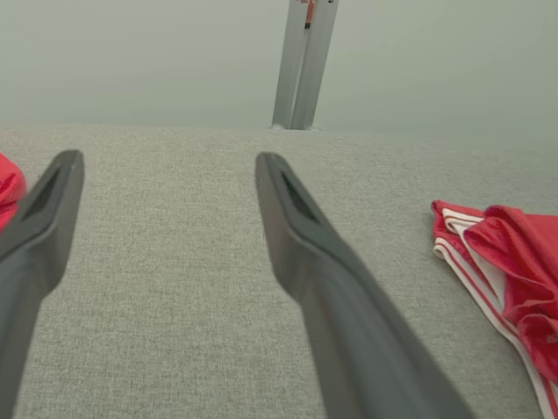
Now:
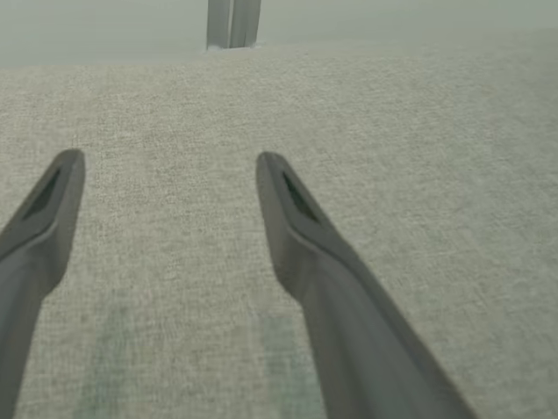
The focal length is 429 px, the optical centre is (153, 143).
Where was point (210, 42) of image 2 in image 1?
[274, 122]
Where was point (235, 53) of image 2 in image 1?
[292, 132]
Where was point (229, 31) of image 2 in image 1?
[291, 114]
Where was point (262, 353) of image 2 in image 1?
hidden
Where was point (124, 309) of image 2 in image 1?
[230, 241]
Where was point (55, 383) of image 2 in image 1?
[202, 261]
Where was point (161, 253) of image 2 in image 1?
[247, 224]
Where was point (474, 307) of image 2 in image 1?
[394, 263]
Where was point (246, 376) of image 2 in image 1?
hidden
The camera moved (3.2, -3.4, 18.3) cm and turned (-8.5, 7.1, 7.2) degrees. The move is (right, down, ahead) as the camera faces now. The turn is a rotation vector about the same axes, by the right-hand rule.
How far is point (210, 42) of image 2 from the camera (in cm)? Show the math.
Same point in image 1: (274, 122)
Lens distortion: small
Corrected for the turn = (274, 122) rotated by (8.5, -7.1, -7.2) degrees = (213, 47)
Disparity in y = 47 - 42 = 5 px, too small to triangulate
Depth: about 62.8 cm
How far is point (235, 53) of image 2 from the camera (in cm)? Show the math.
Same point in image 1: (292, 132)
Lens distortion: small
Corrected for the turn = (292, 132) rotated by (8.5, -7.1, -7.2) degrees = (231, 55)
Disparity in x = 231 - 235 = -4 px, too small to triangulate
Depth: about 31.4 cm
